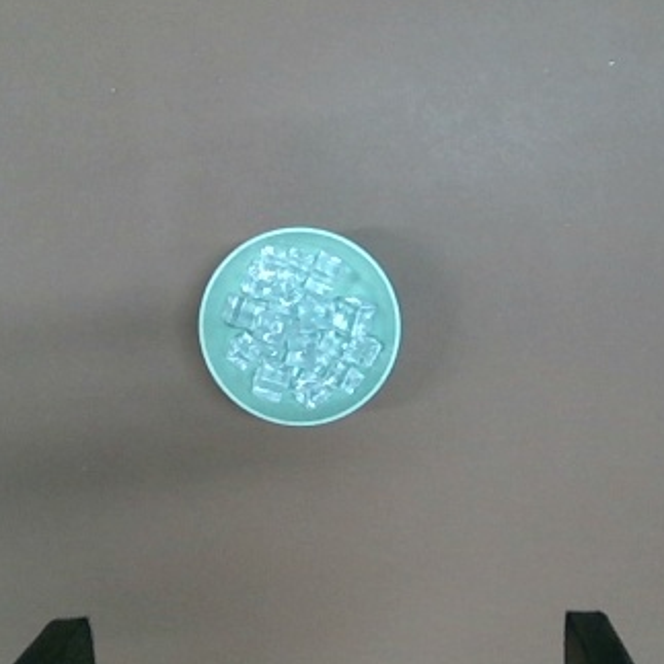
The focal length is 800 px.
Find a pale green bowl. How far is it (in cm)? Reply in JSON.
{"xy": [366, 284], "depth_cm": 55.9}
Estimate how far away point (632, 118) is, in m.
0.57
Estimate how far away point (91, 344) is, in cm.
57.9
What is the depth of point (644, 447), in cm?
60.9
